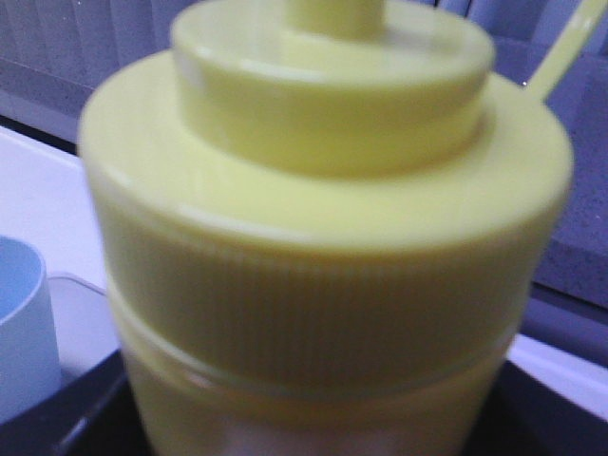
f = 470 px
Taking depth into account, pixel 570,367 and pixel 509,170 are 347 millimetres apart.
Seen from the camera, pixel 173,241 lies at a depth of 51 millimetres.
The estimated depth of pixel 535,222 from the camera is 66 millimetres.
Of pixel 322,92 and pixel 570,367, the one sitting further away is pixel 570,367.
Along the camera's viewing axis, pixel 531,440 is 61 millimetres out.
Judging by eye, pixel 288,28 is 63 millimetres from the camera.
